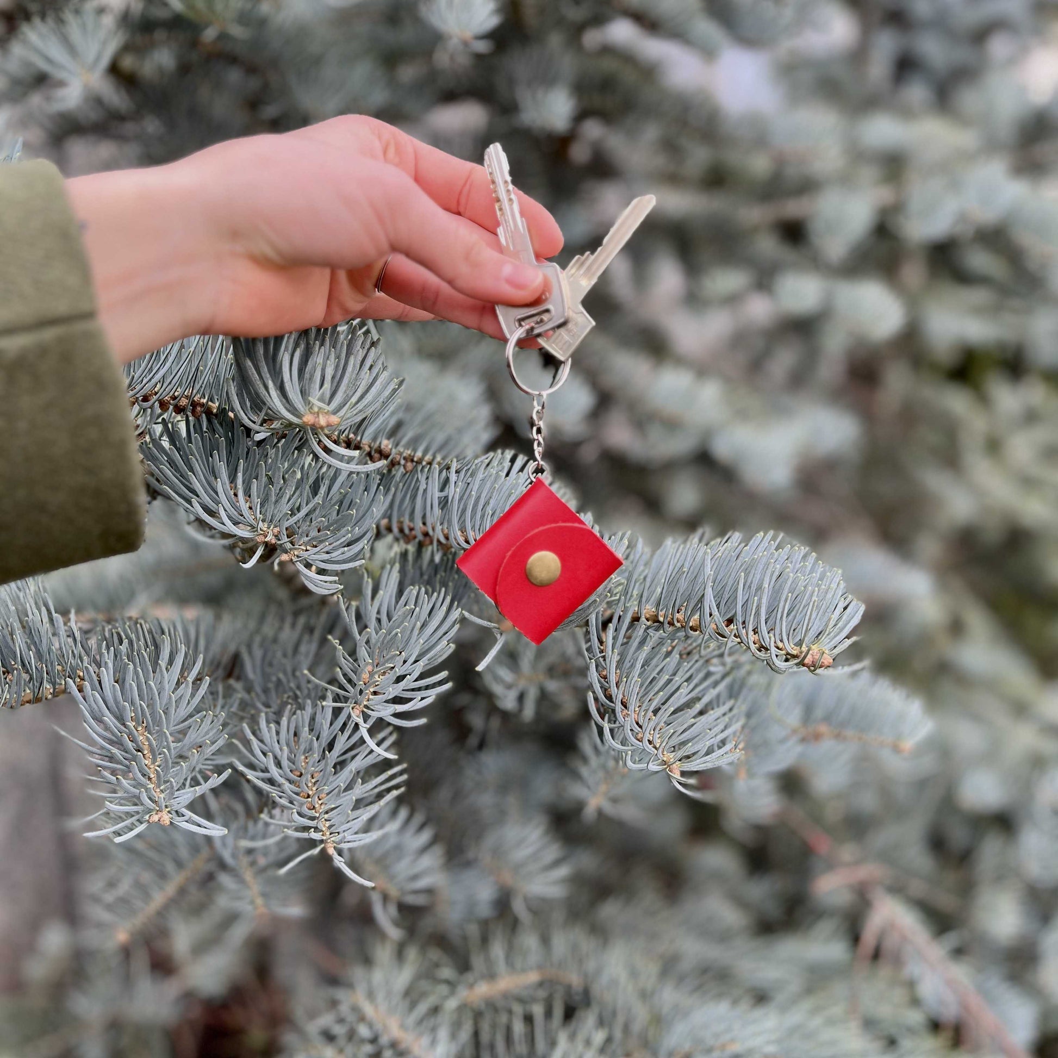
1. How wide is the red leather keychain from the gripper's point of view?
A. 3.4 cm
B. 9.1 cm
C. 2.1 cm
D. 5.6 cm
A. 3.4 cm
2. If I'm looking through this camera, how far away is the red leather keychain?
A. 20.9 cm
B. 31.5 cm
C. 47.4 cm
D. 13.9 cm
B. 31.5 cm
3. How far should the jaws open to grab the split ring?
2.0 cm.
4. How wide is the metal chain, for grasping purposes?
0.4 cm.
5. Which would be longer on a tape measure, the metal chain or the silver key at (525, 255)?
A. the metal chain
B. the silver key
B. the silver key
